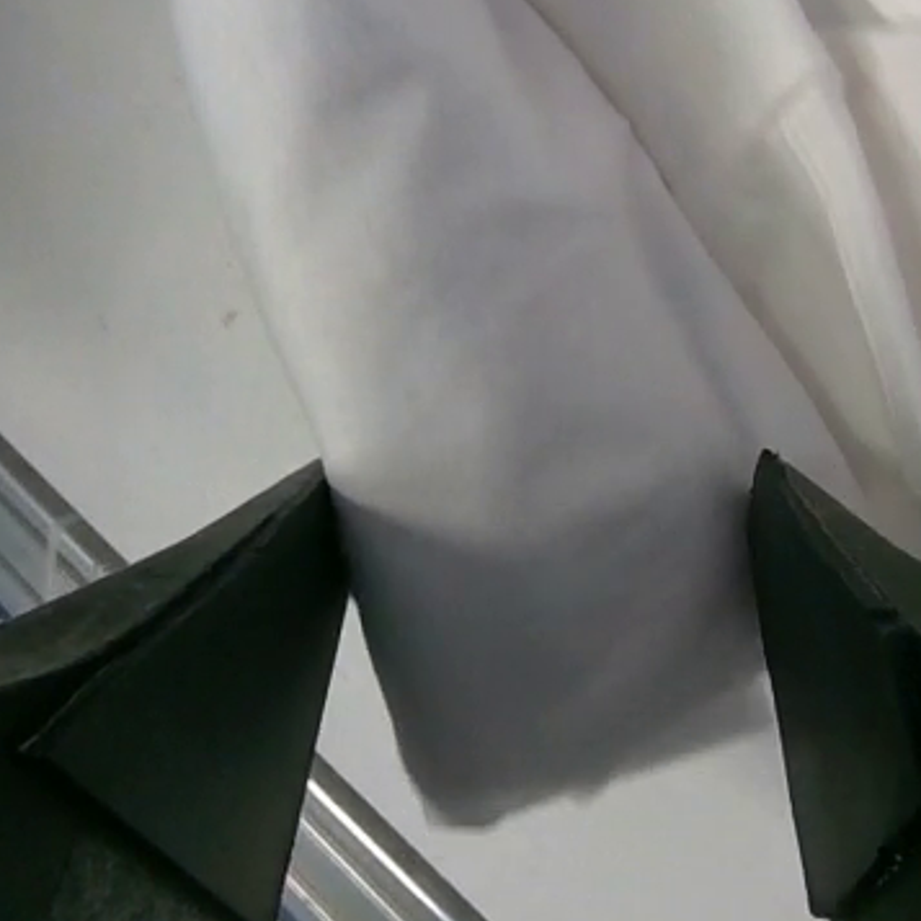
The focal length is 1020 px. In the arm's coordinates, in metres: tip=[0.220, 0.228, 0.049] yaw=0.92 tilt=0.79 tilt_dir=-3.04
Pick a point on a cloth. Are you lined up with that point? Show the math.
Cloth: at (568, 313)
Going straight down, the gripper lands at: (552, 481)
Gap right in the image ≈ 0.007 m
Gap up in the image ≈ 0.028 m
Image right, in the arm's axes = (cos(yaw), sin(yaw)) = (cos(0.92), sin(0.92)) = (0.606, 0.796)
Image up, in the arm's axes = (-sin(yaw), cos(yaw)) = (-0.796, 0.606)
Move = gap right * image right + gap up * image up = 0.007 * (0.606, 0.796) + 0.028 * (-0.796, 0.606) = (-0.018, 0.023) m
New position = tip + move = (0.220, 0.228) + (-0.018, 0.023) = (0.202, 0.251) m
Distance to move = sqrt((-0.018)^2 + 0.023^2) = 0.029 m
Lined up (within 0.02 m)? 0.029 >= 0.02, so no
